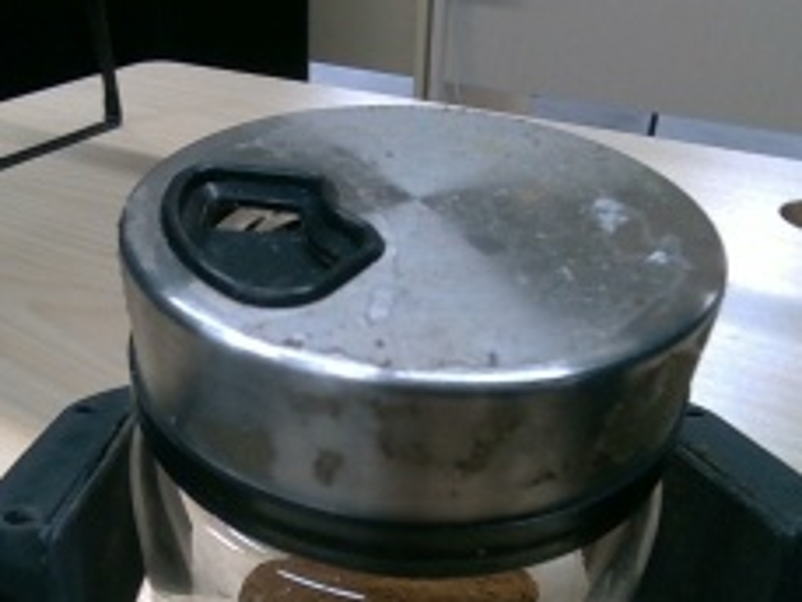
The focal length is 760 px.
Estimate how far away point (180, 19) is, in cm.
108.8
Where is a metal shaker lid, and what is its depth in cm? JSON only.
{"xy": [429, 278], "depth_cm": 5.4}
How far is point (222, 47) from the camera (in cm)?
116.7
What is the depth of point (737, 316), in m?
0.301
